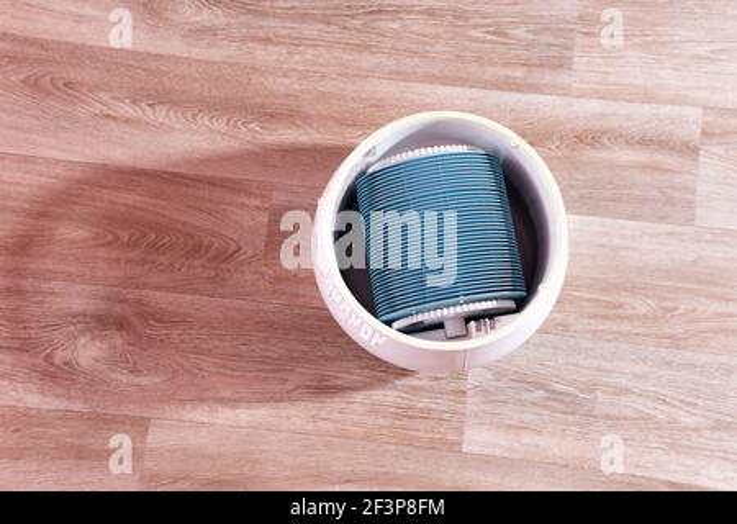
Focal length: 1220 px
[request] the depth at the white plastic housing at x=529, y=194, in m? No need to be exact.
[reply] 1.6
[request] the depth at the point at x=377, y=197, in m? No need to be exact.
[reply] 1.6
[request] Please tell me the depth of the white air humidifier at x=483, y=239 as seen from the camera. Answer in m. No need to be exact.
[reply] 1.5
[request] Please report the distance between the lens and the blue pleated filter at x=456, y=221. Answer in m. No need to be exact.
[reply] 1.5
